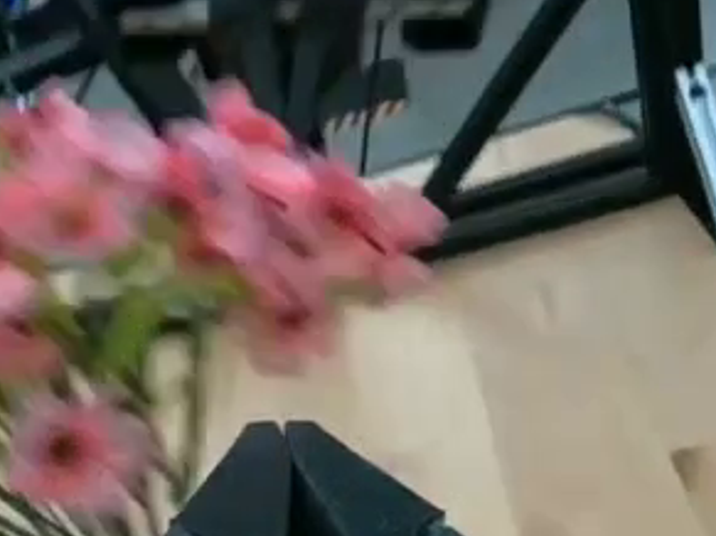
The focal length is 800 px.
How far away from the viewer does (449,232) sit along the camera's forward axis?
73.4cm

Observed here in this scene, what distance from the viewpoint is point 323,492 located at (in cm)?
8.3

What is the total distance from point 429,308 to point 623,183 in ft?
0.64

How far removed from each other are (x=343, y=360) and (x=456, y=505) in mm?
181

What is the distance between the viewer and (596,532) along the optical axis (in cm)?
47.0

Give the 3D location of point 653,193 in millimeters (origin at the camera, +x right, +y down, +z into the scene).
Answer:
(235, -59, 709)

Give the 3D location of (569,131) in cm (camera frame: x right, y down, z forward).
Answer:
(19.9, -13.1, 83.9)

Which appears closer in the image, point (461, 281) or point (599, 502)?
point (599, 502)

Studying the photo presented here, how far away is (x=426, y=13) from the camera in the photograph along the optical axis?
40.0 cm

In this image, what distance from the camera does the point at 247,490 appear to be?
3.15 inches

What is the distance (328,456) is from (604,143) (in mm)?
754

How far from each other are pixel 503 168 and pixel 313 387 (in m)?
0.31

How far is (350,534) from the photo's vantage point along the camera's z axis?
7.3cm

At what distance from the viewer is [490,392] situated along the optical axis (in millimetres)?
585

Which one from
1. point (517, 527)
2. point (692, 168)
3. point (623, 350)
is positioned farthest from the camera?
point (692, 168)

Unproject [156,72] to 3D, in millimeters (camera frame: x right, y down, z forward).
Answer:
(-103, -99, 400)

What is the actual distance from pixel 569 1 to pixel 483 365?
267 millimetres

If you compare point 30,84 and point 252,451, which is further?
point 30,84

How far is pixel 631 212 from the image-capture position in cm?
71.0

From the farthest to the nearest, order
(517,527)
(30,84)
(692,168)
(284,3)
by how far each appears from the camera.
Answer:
(30,84)
(692,168)
(517,527)
(284,3)

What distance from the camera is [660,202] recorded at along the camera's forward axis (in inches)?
27.83

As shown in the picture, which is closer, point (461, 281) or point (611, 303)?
point (611, 303)

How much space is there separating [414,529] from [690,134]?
2.082 ft
